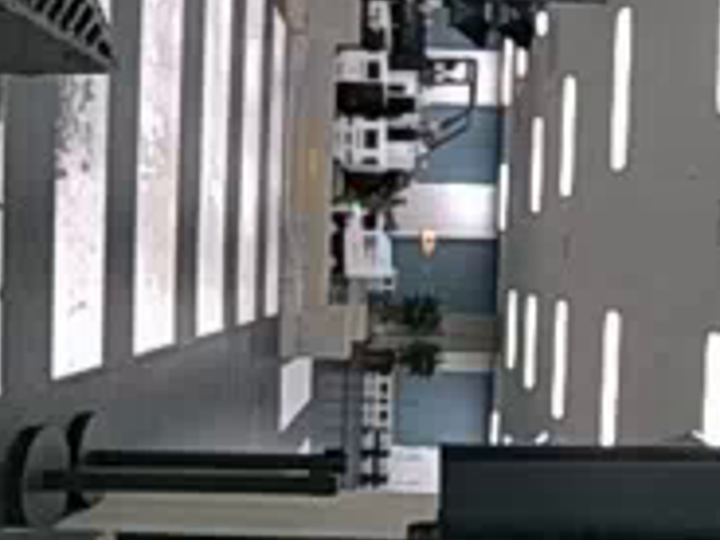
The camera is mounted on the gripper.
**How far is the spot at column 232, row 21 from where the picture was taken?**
4.80 meters.

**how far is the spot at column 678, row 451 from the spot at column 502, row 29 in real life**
5.51 meters.

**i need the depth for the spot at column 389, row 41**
9.37 meters.

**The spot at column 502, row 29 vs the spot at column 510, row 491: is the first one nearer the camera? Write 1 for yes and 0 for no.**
0

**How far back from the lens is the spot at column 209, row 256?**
4.43 meters.

